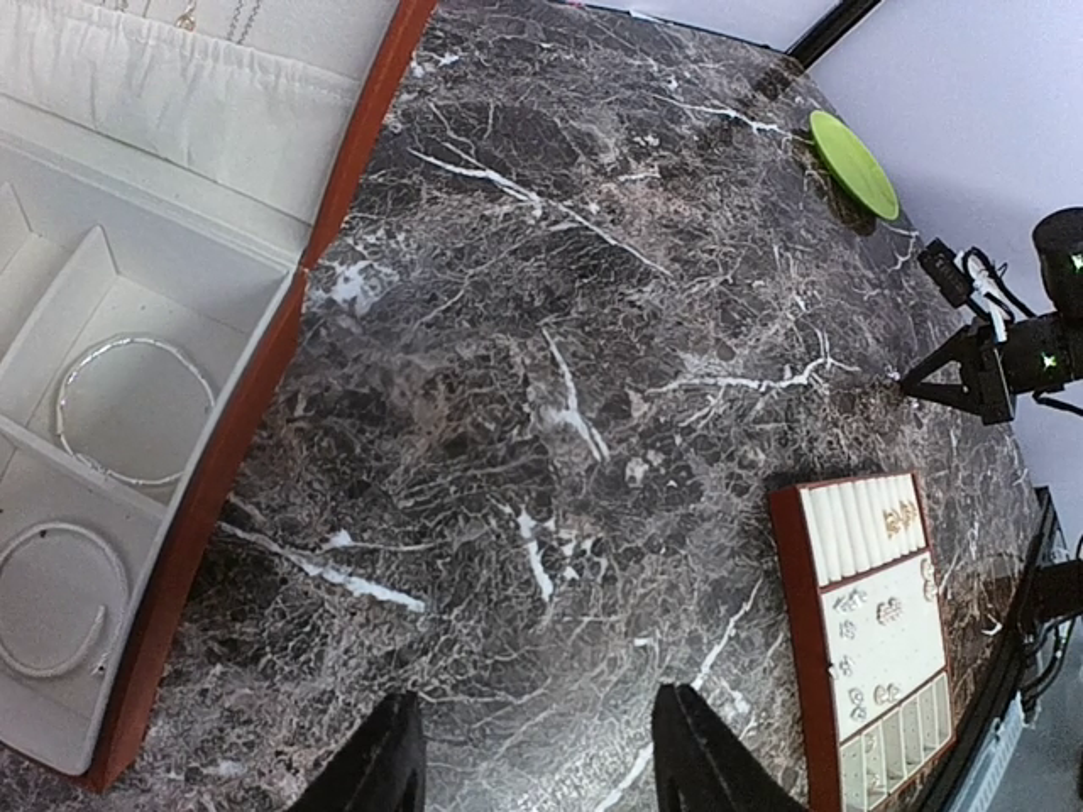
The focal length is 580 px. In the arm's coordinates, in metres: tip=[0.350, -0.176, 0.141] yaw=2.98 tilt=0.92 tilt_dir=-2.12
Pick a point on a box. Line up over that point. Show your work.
Box: at (186, 144)
Going straight down, the gripper lands at: (387, 676)
Offset right in the image ≈ -0.102 m
Offset up in the image ≈ 0.157 m
Image right, in the arm's axes = (cos(yaw), sin(yaw)) = (cos(2.98), sin(2.98)) = (-0.987, 0.161)
Image up, in the arm's axes = (-sin(yaw), cos(yaw)) = (-0.161, -0.987)
Move = offset right · image right + offset up · image up = -0.102 · (-0.987, 0.161) + 0.157 · (-0.161, -0.987) = (0.075, -0.171) m
New position = tip + move = (0.350, -0.176) + (0.075, -0.171) = (0.425, -0.347) m
Distance to move = √(0.075² + (-0.171)²) = 0.187 m
Lined up before the move (within 0.02 m)? 0.187 ≥ 0.02, so no
